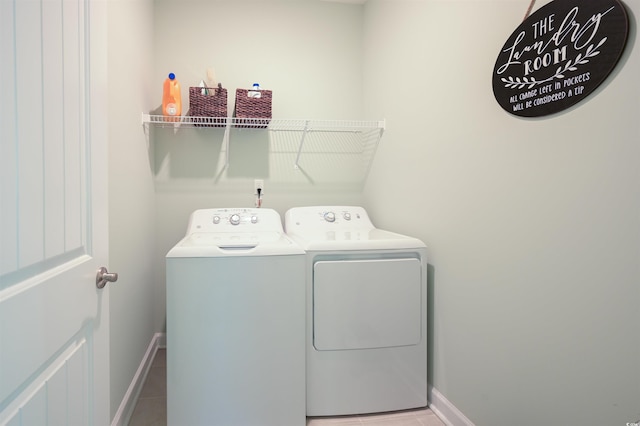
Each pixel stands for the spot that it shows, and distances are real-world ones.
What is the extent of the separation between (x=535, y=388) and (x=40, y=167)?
161 cm

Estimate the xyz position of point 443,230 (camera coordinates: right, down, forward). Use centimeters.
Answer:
(63, 9, 179)

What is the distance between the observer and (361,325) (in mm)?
1777

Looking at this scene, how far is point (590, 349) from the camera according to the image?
3.53ft

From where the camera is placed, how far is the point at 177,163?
2525 mm

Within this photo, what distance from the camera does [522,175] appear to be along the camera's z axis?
1.31 metres

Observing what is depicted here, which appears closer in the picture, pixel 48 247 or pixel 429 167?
pixel 48 247

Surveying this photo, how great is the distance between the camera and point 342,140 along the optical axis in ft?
9.08

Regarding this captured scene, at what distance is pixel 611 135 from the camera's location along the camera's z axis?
1.01 meters

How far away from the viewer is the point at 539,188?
49.0 inches

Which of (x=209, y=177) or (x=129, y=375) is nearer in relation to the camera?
(x=129, y=375)

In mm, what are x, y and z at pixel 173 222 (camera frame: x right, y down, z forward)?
(-1051, 68, 2539)

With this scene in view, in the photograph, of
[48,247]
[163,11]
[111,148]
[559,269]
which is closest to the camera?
[48,247]

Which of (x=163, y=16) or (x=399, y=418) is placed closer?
(x=399, y=418)

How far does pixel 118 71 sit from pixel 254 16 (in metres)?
1.29

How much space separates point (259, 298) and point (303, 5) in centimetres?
220

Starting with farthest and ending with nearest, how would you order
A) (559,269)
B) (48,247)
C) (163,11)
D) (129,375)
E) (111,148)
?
(163,11) → (129,375) → (111,148) → (559,269) → (48,247)

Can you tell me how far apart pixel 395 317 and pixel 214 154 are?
1.69 metres

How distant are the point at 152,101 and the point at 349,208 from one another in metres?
1.52

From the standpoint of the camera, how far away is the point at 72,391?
2.76 ft

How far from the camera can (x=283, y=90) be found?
2.66 metres

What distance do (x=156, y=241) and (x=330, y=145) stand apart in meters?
1.46

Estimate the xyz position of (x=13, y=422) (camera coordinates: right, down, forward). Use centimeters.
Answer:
(-53, 36, 62)
